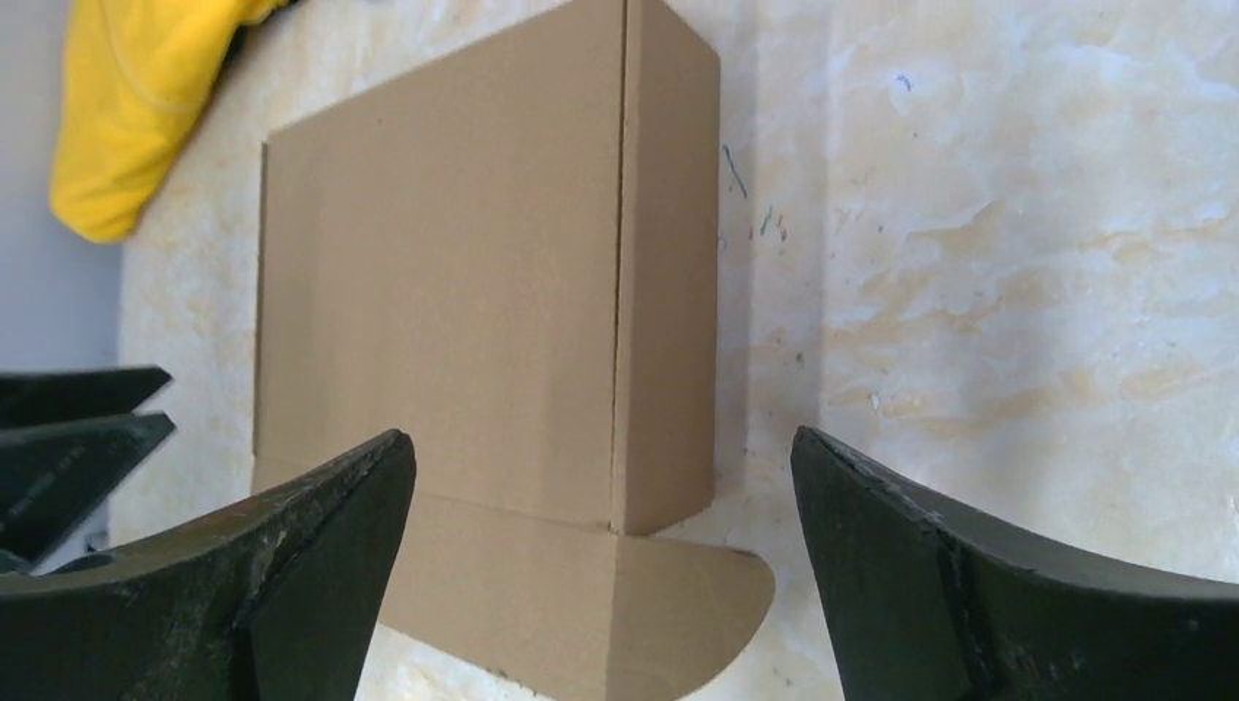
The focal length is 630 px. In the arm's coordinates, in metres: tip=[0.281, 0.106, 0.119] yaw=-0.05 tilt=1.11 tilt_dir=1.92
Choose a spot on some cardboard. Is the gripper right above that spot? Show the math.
Cardboard: pixel (493, 196)
Going straight down, the gripper lands at: (783, 434)
Offset right in the picture ≈ -0.085 m
Offset up in the picture ≈ 0.090 m
Picture right, in the arm's axes = (cos(yaw), sin(yaw)) = (cos(-0.05), sin(-0.05)) = (0.999, -0.050)
Picture up, in the arm's axes = (-sin(yaw), cos(yaw)) = (0.050, 0.999)
Move = offset right × picture right + offset up × picture up = -0.085 × (0.999, -0.050) + 0.090 × (0.050, 0.999) = (-0.080, 0.094) m
New position = tip + move = (0.281, 0.106) + (-0.080, 0.094) = (0.201, 0.200) m
Length of the move = √((-0.080)² + 0.094²) = 0.123 m
Lined up (within 0.02 m)? 0.123 ≥ 0.02, so no
